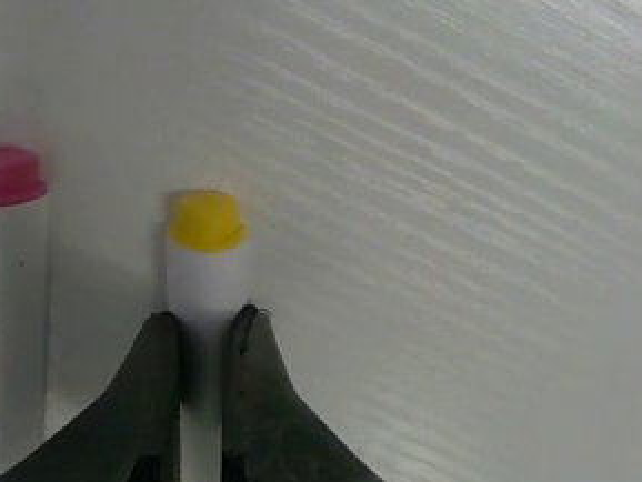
Prompt: Give the depth of the pink-capped pen located at [1, 325] relative to the camera. [cm]
Response: About 14.0 cm

Prompt: At what distance from the camera does the yellow cap located at [207, 218] appear, in cm?
Response: About 14.1 cm

Prompt: What's the distance from my viewpoint to point [509, 389], in cm?
Response: About 16.2 cm

Prompt: Please give distance of the yellow cap located at [207, 218] from the pink-capped pen located at [1, 325]. [cm]
Response: About 3.8 cm

Prompt: Measure how far point [418, 134] and point [640, 167] are from each other. [cm]
Response: About 3.9 cm

Prompt: what depth is point [294, 147] at
[cm]
Response: About 14.2 cm

